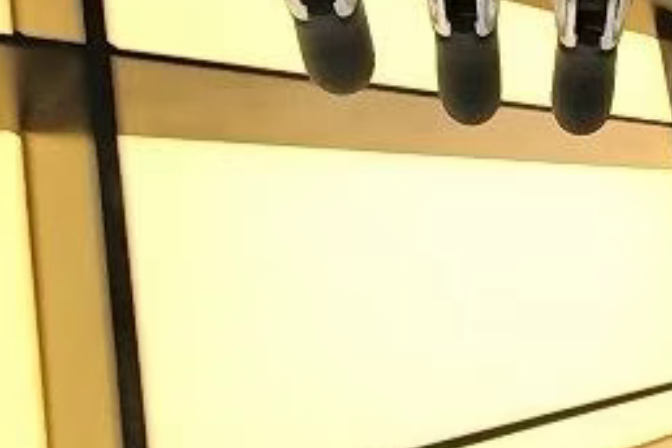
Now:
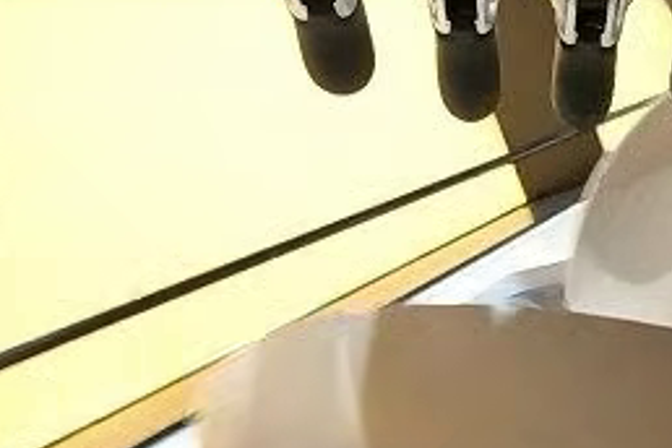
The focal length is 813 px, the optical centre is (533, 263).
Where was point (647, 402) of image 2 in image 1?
out of view
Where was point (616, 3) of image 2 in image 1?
on the gripper
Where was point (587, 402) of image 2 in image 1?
out of view
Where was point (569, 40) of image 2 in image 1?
on the gripper
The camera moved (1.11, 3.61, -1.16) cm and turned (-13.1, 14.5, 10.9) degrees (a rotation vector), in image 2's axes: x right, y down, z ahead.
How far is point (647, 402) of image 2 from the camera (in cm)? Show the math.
In image 1: out of view, so can't triangulate
Depth by eye ≈ 13.4 cm
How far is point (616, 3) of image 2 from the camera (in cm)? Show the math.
In image 1: it moves with the camera, so can't triangulate
Depth by eye ≈ 15.2 cm
